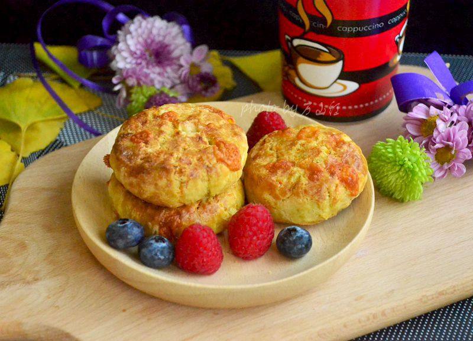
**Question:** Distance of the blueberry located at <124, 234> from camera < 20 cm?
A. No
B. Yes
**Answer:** A. No

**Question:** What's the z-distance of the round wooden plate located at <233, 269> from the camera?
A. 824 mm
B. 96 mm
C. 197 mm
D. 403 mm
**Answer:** D. 403 mm

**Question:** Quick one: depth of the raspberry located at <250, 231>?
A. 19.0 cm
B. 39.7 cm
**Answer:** B. 39.7 cm

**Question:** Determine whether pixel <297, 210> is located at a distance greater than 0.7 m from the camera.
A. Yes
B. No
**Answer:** B. No

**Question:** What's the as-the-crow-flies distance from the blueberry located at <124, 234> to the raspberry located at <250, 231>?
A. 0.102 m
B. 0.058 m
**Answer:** B. 0.058 m

